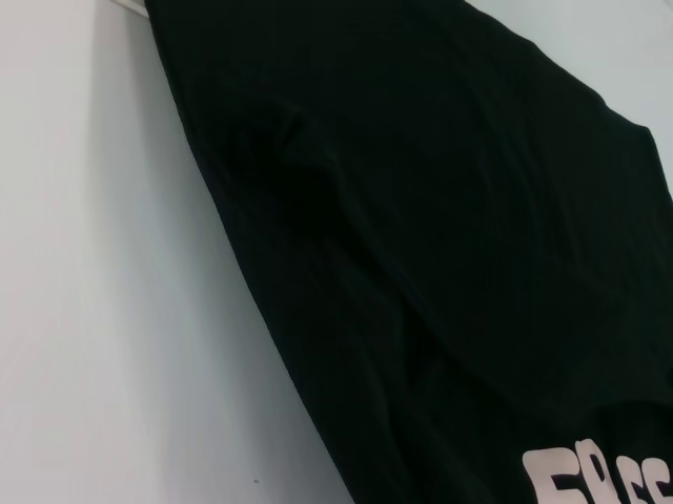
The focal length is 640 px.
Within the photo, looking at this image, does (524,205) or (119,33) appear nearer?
(119,33)

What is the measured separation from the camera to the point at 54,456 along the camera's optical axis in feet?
0.57

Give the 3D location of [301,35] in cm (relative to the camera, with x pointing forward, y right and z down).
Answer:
(33.2, -1.5, -11.4)

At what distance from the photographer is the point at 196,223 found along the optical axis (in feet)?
0.78

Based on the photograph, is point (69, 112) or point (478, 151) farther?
point (478, 151)

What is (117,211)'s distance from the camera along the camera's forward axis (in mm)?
220

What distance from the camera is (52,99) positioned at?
0.22 m

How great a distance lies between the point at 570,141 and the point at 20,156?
40.3cm

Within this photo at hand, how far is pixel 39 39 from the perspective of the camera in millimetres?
230

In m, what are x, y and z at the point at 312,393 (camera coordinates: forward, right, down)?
(0.237, -0.006, 0.051)

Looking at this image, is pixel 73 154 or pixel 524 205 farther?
pixel 524 205

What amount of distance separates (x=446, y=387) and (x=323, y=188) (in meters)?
0.10

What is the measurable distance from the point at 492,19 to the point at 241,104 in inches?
11.55

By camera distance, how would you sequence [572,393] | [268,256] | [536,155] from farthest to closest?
[536,155] → [572,393] → [268,256]

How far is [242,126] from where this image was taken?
0.27m

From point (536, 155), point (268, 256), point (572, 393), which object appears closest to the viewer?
point (268, 256)

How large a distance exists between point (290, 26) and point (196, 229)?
145 millimetres

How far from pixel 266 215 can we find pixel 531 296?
17.9cm

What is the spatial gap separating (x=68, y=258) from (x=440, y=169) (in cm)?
22.1

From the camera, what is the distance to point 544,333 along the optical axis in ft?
1.16

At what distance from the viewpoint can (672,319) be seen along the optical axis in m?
0.46

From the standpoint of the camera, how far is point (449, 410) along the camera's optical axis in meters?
0.28

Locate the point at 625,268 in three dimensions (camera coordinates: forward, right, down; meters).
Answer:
(0.454, 0.207, 0.009)
